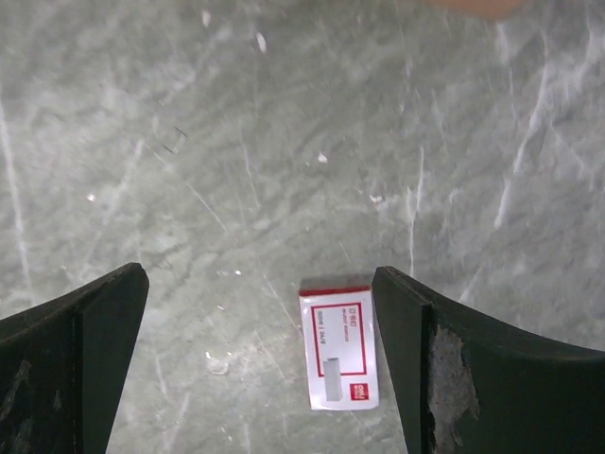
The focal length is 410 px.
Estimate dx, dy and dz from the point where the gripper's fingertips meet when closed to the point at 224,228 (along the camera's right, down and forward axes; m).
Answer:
(-0.028, -0.017, 0.080)

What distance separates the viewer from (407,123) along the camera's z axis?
21.4 cm

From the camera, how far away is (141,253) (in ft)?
0.768

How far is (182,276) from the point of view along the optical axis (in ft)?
0.772

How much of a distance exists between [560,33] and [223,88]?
0.167 meters

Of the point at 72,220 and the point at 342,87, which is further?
the point at 72,220

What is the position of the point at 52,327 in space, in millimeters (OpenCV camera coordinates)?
(-56, 23, 88)

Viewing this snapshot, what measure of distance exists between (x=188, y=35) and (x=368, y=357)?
0.198m

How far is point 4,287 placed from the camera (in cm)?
24.2

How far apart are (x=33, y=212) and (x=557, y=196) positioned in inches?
11.45

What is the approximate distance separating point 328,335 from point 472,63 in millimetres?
157

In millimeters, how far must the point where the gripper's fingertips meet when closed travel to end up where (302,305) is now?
80

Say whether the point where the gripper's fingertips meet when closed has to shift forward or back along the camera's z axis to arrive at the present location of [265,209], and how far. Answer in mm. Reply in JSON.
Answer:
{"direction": "forward", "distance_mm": 77}

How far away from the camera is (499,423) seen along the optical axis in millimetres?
69

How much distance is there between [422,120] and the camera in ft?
0.700

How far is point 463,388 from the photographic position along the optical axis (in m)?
0.081

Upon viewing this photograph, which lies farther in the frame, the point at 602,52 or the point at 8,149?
the point at 8,149

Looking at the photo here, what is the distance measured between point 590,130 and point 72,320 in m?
0.240

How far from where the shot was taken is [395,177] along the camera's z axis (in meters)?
0.219

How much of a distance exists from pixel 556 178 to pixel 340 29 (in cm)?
13.3

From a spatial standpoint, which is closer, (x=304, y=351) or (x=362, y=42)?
(x=362, y=42)

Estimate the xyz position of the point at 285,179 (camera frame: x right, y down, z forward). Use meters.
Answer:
(-0.009, -0.026, 0.222)

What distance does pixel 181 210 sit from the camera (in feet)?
0.748

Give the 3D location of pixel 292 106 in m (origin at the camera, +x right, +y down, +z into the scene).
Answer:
(-0.006, -0.063, 0.215)

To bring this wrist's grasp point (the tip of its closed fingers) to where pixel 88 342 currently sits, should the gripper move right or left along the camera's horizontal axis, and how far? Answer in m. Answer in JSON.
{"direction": "left", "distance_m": 0.039}
